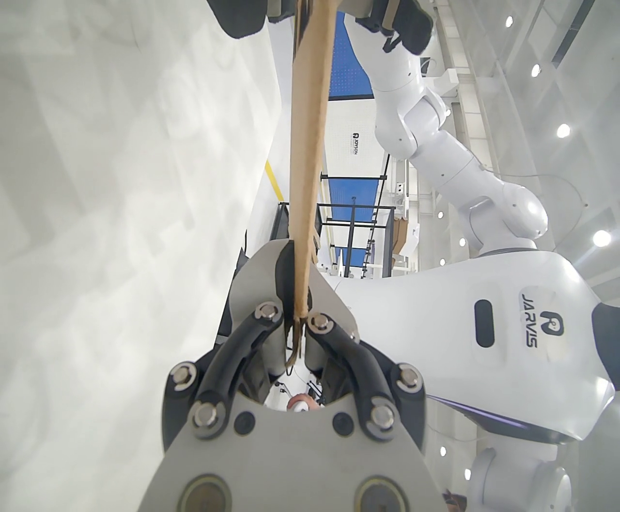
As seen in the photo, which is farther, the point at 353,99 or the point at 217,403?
the point at 353,99

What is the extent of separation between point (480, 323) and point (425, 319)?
77mm

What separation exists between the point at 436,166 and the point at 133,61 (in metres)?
0.49

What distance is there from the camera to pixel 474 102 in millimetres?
4411

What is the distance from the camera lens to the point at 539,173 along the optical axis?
327.8 cm

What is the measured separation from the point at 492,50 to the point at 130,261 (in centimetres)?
674.6

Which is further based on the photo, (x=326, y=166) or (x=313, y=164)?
(x=326, y=166)

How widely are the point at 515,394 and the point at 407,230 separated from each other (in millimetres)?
1734

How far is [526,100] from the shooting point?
11.173 ft

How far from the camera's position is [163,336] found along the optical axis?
0.25 meters

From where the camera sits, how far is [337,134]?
329.0cm

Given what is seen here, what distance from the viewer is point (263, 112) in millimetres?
460

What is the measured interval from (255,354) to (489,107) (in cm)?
627.0

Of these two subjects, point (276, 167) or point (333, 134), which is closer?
point (276, 167)

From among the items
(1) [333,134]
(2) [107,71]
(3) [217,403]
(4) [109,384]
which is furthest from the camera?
(1) [333,134]

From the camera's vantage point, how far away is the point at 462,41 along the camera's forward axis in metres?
4.57

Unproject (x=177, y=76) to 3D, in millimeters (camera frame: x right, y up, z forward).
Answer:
(-125, 193, 233)

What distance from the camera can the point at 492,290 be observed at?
0.34 meters

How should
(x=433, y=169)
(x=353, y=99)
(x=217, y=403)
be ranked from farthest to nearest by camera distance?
(x=353, y=99)
(x=433, y=169)
(x=217, y=403)

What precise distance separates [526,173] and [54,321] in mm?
5310

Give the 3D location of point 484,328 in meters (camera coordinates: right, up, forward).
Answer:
(0.274, -0.099, 0.325)

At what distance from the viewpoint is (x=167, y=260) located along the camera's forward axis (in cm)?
25.2

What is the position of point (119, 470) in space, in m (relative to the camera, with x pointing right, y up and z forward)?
(-0.167, -0.199, 0.198)
